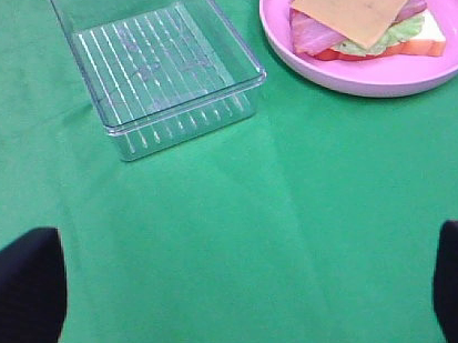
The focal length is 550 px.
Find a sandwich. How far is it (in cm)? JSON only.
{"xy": [373, 14], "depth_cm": 51.2}
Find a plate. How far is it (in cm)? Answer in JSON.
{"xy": [397, 76], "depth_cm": 49.7}
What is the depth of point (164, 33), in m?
0.537
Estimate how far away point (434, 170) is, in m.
0.436
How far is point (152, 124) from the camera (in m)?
0.420
